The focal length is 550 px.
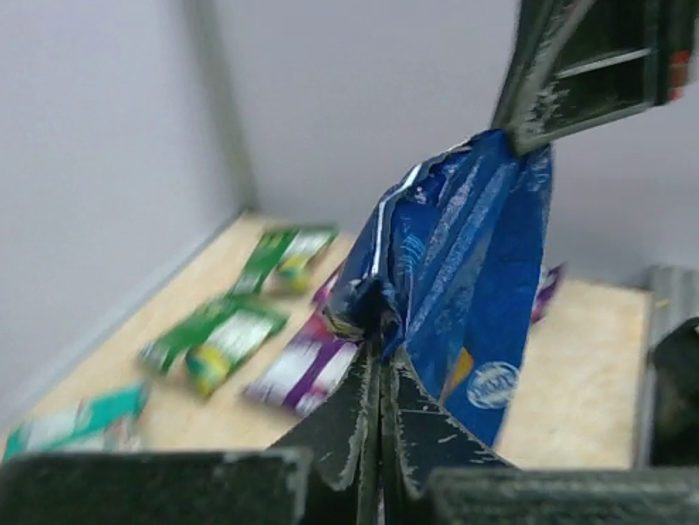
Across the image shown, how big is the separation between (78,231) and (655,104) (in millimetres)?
726

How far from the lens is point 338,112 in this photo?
894 millimetres

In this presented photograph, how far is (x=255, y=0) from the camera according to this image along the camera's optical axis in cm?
84.5

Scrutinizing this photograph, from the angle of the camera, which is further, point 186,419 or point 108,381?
point 108,381

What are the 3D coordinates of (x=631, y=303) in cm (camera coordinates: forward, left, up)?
(74.9, -39.5, -5.7)

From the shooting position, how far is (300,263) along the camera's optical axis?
0.842m

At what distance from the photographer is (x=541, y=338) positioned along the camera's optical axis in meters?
0.714

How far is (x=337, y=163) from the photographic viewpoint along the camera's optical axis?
952 millimetres

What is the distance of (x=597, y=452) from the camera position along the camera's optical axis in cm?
57.2

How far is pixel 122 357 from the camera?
771 mm

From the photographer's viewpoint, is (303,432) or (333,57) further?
(333,57)

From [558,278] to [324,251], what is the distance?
1.155ft

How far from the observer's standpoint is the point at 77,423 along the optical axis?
0.650 m

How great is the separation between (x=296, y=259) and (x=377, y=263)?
2.355 feet

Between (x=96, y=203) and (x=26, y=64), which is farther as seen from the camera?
(x=96, y=203)

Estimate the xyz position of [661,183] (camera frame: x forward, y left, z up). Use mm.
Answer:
(729, -423, 108)

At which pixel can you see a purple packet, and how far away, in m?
(302,365), 0.689 m

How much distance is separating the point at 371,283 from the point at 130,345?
729mm
